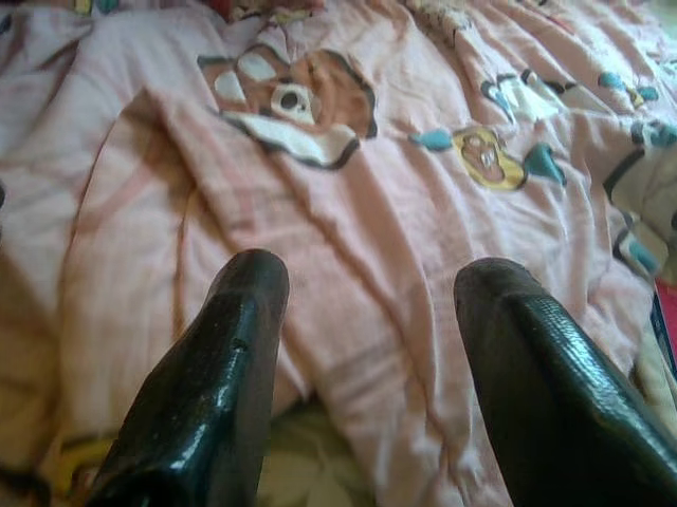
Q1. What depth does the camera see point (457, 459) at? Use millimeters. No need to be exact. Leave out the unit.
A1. 238

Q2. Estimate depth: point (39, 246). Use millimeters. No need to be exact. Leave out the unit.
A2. 206

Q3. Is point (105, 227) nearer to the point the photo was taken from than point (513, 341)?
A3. No.

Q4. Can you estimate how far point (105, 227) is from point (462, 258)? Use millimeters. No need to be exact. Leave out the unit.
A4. 213

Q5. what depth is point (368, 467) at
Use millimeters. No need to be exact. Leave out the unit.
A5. 231

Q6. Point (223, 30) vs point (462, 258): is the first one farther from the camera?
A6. Yes.

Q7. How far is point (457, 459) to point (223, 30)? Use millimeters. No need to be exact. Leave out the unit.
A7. 530

